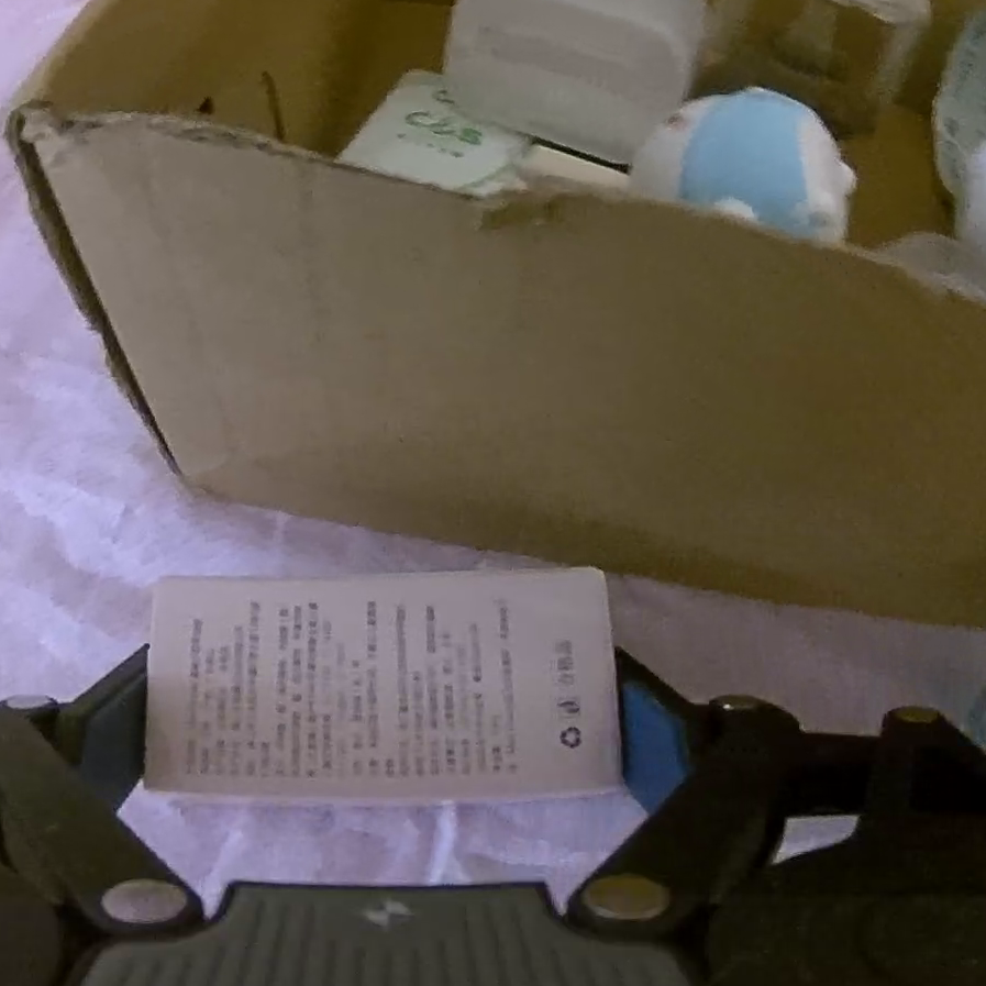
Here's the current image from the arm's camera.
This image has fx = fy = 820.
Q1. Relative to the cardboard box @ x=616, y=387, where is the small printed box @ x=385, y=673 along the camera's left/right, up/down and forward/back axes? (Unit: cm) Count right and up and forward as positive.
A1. (-2.8, -4.1, 2.6)

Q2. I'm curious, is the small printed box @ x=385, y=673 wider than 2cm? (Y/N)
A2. Y

